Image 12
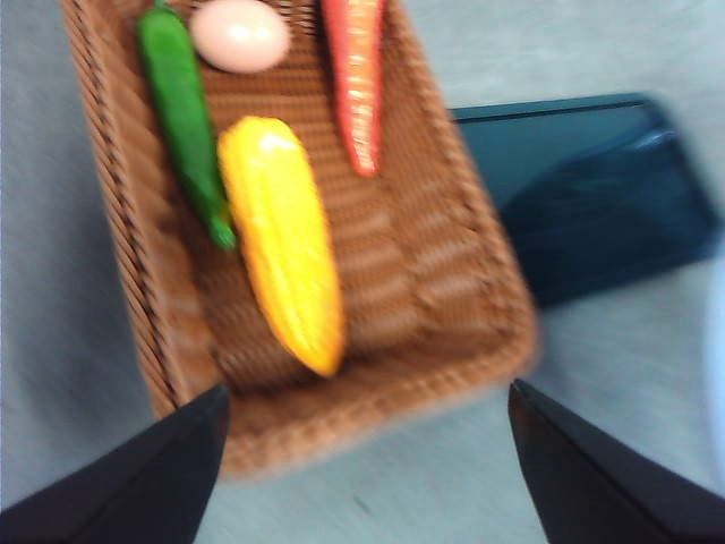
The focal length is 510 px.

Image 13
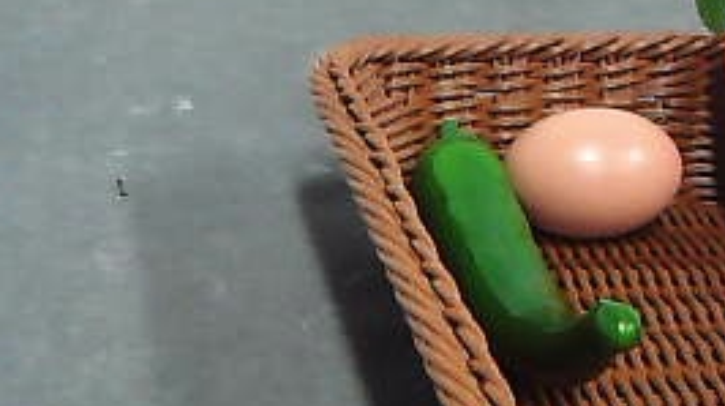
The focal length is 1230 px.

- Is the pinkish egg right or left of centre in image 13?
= right
